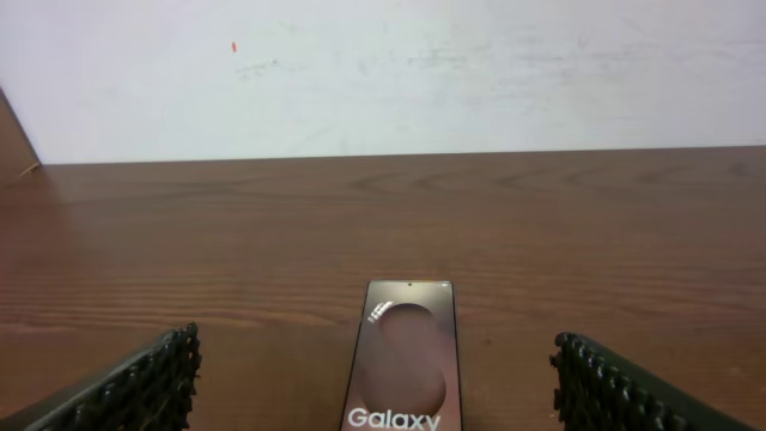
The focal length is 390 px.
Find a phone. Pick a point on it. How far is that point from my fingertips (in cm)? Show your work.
Where the fingertips would meet: pixel (382, 354), depth ≈ 9.5 cm
Phone: pixel (402, 393), depth ≈ 25.6 cm
Forward = object depth - fingertip depth = 25.6 - 9.5 = 16.1 cm
Right of the fingertips ≈ 1.2 cm
Down from the fingertips ≈ 8.3 cm
Distance = √(forward² + right² + down²) = √(16.1² + 1.2² + 8.3²) = 18.2 cm
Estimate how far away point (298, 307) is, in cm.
33.7
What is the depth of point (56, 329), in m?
0.320
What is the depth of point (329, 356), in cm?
29.3
